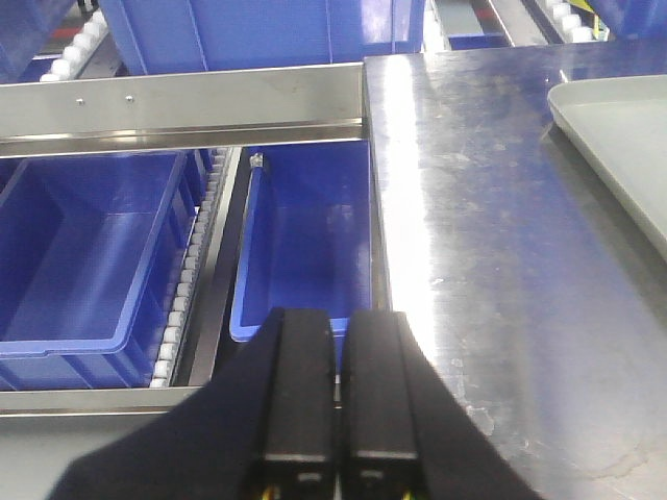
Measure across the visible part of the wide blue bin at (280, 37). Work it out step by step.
Actual span ≈ 31.2 cm
Edges: (114, 37), (421, 37)
Span in pixels = 421 - 114 = 307 px
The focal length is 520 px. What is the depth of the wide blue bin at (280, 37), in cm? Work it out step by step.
Depth = focal length · actual span / span in pixels = 520 · 31.2 / 307 = 52.8 cm
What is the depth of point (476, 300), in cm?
25.2
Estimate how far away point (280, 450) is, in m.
0.08
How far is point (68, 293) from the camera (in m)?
0.99
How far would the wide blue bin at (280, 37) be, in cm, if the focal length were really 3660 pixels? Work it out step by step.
Depth = focal length · actual span / span in pixels = 3660 · 31.2 / 307 = 372.0 cm
